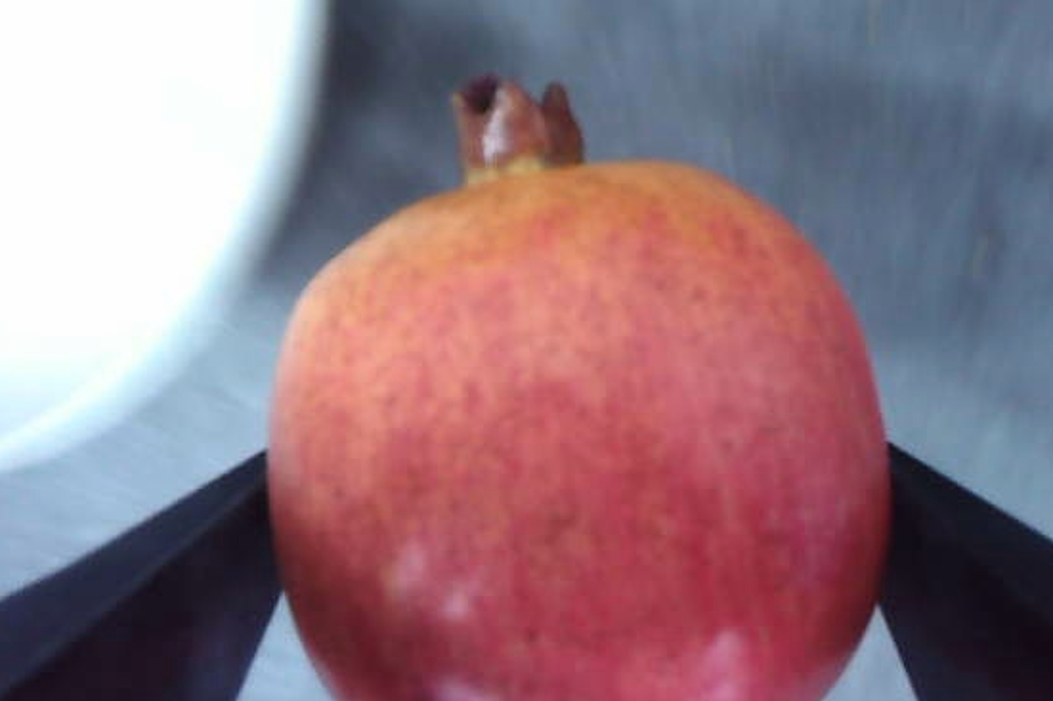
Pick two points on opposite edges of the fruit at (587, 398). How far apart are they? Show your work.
True size ≈ 6.5 cm
Edge pixels: (276, 398), (874, 398)
Size in the image = 874 - 276 = 598 px
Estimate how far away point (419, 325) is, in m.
0.084
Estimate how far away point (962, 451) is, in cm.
16.4
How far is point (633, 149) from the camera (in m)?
0.161
